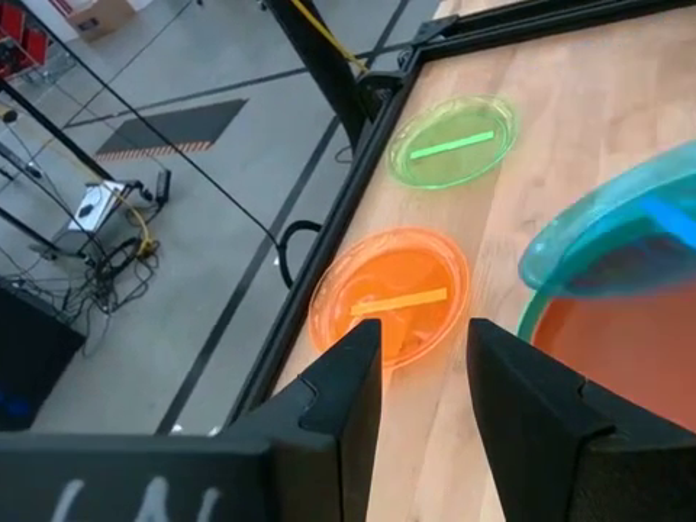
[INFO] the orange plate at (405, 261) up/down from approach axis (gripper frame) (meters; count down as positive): 0.098
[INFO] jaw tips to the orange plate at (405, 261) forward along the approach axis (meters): 0.340
